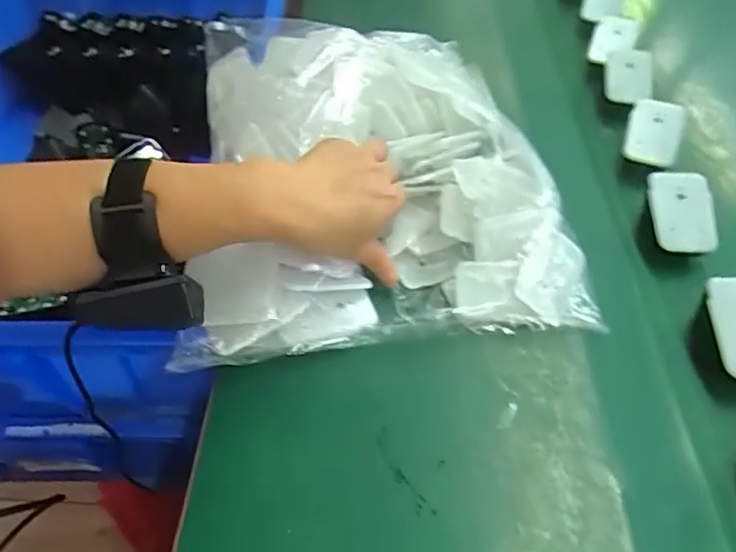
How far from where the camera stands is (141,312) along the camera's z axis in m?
0.345

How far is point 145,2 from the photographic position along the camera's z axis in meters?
0.704

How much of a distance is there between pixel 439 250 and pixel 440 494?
0.581 feet

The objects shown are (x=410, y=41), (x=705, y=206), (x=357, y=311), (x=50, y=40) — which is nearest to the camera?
(x=357, y=311)

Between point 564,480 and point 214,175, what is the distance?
0.872 feet

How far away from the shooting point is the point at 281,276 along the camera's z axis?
382mm

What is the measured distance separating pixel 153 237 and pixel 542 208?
26.3 cm

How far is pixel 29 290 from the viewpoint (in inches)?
13.21

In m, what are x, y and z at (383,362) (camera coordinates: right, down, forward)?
(0.010, 0.057, 0.380)

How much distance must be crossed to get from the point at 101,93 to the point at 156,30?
11.5 centimetres

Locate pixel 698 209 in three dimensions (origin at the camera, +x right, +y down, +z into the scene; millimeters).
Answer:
(247, -50, 439)

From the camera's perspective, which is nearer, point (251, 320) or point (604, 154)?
point (251, 320)

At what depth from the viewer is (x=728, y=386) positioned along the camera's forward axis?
1.202 ft

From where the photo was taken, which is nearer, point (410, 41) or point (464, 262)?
point (464, 262)

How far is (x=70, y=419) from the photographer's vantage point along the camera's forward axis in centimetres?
46.6

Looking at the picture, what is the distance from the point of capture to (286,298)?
0.379 metres

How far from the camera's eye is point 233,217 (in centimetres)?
33.6

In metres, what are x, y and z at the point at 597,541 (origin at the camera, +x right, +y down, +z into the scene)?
(0.123, 0.143, 0.316)

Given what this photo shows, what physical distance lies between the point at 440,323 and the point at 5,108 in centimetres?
60.8

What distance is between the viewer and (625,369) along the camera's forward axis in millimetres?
378

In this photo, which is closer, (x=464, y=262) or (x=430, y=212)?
(x=464, y=262)

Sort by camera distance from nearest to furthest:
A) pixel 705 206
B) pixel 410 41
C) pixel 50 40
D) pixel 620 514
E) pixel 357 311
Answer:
1. pixel 620 514
2. pixel 357 311
3. pixel 705 206
4. pixel 410 41
5. pixel 50 40

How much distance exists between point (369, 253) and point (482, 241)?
84mm
